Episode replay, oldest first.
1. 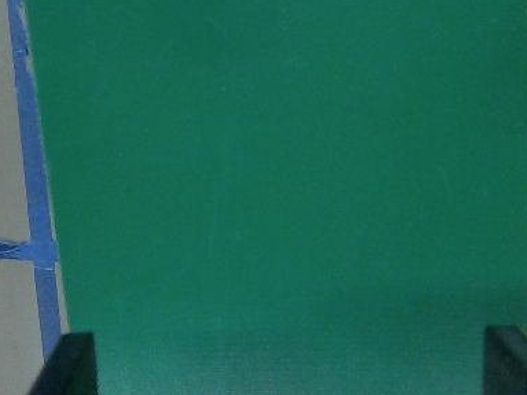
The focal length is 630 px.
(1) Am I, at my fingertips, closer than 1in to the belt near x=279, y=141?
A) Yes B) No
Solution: B) No
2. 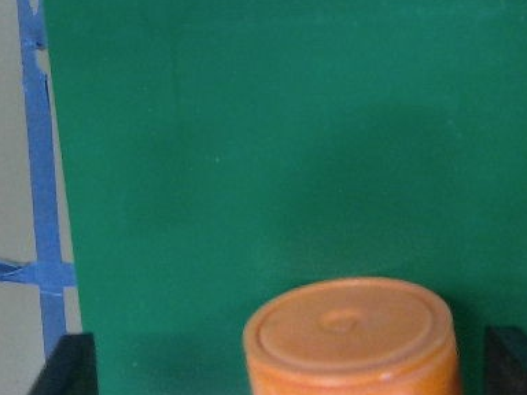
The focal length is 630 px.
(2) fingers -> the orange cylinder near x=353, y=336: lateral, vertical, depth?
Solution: 0.5in to the right, 0.4in up, 0.7in back
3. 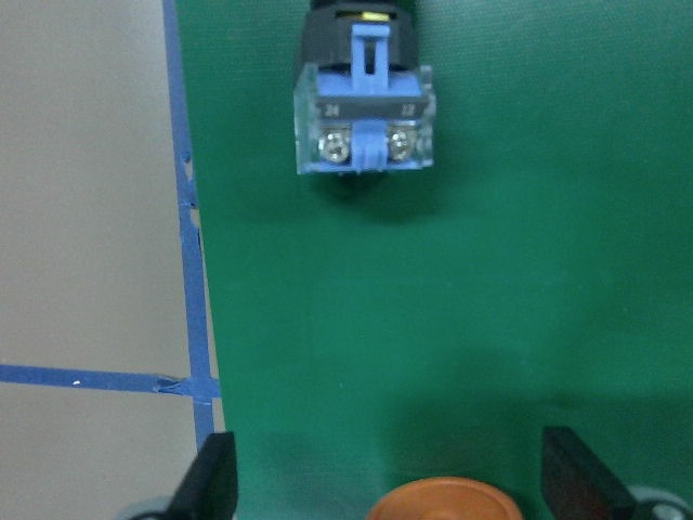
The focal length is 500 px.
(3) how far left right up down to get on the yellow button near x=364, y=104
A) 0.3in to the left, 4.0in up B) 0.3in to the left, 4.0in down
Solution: A) 0.3in to the left, 4.0in up
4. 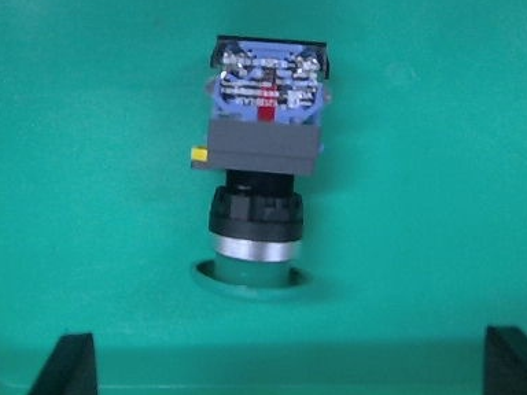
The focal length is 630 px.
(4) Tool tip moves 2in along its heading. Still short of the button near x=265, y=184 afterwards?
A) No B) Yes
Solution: A) No
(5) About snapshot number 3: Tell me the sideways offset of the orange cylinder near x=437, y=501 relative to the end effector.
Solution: 0.7in to the right
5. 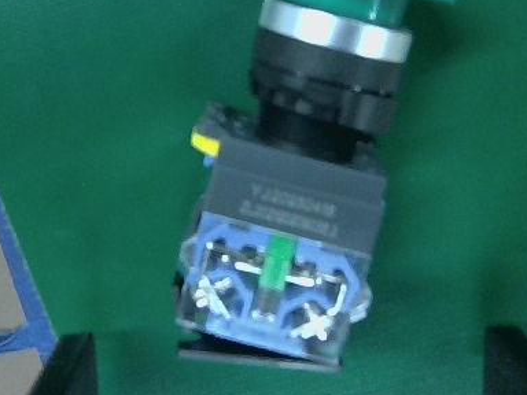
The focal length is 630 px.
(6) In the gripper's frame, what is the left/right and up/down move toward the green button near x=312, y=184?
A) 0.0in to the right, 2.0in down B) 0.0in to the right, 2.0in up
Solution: B) 0.0in to the right, 2.0in up
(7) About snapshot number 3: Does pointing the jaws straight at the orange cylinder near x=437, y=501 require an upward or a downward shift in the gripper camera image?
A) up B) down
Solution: B) down
